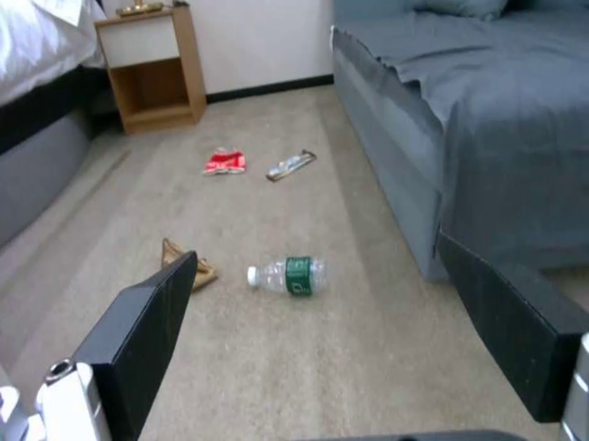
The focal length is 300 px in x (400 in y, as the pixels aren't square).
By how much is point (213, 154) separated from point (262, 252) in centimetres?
65.8

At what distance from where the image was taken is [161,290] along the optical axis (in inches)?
3.61

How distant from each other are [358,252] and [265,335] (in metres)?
0.287

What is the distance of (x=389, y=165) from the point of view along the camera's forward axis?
0.795 metres

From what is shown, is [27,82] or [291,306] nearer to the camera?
[291,306]

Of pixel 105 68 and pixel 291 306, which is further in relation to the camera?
pixel 105 68

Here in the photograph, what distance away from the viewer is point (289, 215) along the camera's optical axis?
0.911 m

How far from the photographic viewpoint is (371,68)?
834mm

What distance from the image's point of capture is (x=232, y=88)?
6.307 feet

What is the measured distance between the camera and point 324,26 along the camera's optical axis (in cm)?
180.9

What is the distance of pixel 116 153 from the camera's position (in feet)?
4.864

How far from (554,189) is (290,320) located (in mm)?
490

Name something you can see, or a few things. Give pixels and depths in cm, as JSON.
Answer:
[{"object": "bottle", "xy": [288, 276], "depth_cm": 64.8}]

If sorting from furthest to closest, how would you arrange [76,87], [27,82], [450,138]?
[76,87], [27,82], [450,138]

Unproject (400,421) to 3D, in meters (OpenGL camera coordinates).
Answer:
(0.162, -0.234, -0.461)

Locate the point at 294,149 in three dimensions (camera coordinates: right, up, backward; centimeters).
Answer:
(0.2, 21.2, -126.2)

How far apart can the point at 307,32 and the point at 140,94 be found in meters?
1.046

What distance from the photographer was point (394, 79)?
0.680 metres
